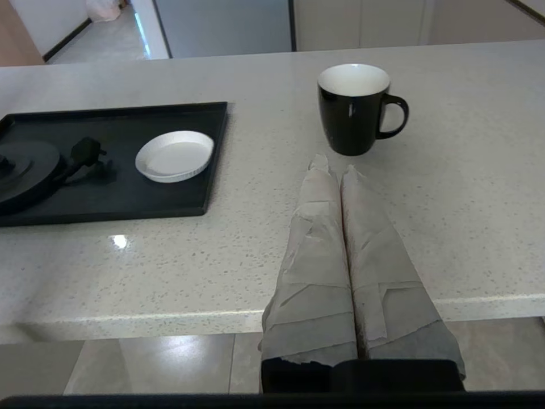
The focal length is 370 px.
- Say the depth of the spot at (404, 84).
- 601 mm
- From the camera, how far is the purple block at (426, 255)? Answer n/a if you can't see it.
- n/a
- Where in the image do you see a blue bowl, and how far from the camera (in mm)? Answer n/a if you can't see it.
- n/a
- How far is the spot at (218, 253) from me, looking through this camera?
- 387 mm
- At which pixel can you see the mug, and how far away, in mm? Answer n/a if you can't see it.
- (356, 108), 425 mm
